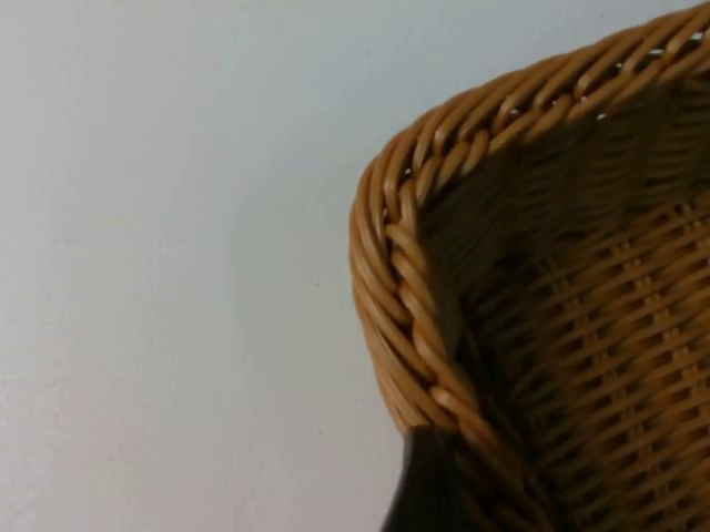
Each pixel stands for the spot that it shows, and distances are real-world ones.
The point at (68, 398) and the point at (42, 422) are 0.8 cm apart.
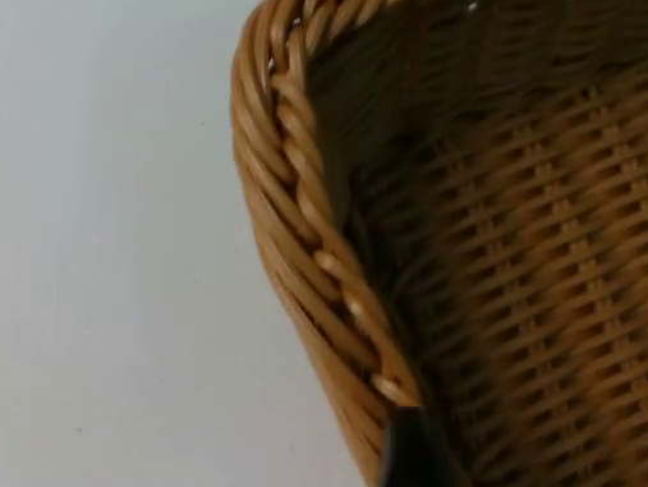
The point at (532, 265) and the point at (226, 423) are 8.7 cm apart.
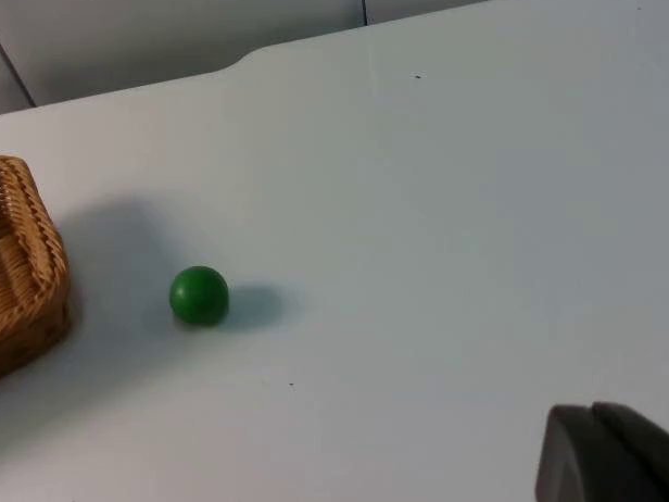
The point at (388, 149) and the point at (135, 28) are 33.8 cm apart.
